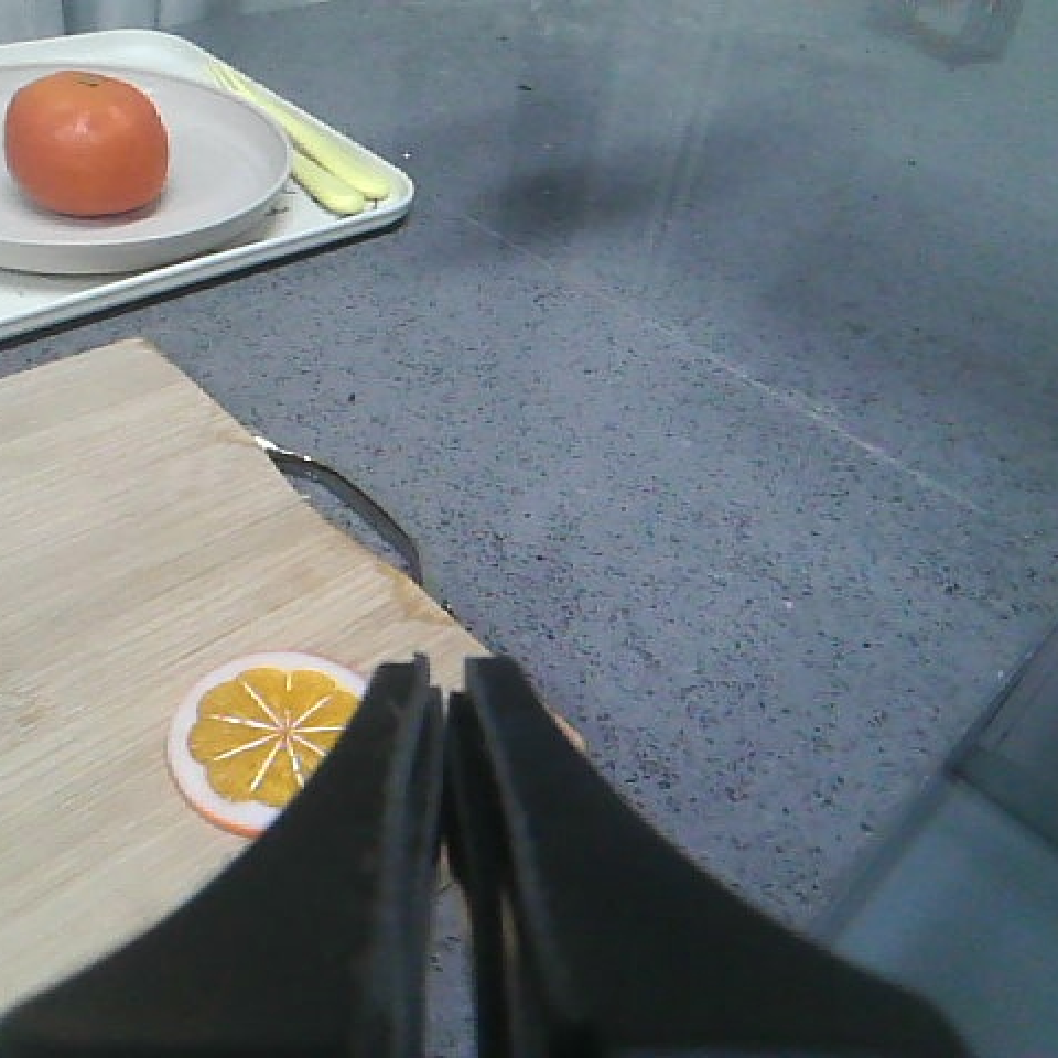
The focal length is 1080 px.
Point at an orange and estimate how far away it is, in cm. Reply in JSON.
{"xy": [82, 133], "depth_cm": 47.2}
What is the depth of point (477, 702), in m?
0.112
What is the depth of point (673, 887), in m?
0.075
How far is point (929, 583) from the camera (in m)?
0.390
